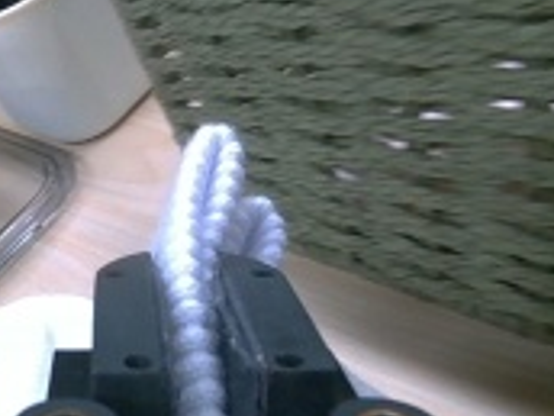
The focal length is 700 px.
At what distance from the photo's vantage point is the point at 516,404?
0.609 feet

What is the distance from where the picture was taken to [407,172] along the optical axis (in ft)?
0.592

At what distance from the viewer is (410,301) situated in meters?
0.215

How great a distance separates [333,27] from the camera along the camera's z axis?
0.529 feet

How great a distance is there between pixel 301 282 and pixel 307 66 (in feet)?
0.262

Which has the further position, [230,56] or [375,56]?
[230,56]

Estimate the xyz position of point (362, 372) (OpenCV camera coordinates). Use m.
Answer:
(0.023, 0.046, 0.203)

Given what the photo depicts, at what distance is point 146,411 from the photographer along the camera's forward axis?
0.248ft

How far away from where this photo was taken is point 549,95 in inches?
5.62

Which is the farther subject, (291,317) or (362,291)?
(362,291)

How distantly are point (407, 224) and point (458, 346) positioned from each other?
38 millimetres

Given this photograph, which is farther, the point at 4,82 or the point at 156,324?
the point at 4,82

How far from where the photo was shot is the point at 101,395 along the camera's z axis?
0.075 metres

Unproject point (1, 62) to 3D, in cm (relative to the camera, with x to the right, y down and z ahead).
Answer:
(-11.9, -6.4, 29.3)

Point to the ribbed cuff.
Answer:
(214, 208)

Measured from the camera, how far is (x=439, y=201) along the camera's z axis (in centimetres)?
18.0

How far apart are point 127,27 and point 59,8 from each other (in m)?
0.089

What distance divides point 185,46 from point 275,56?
0.102 feet
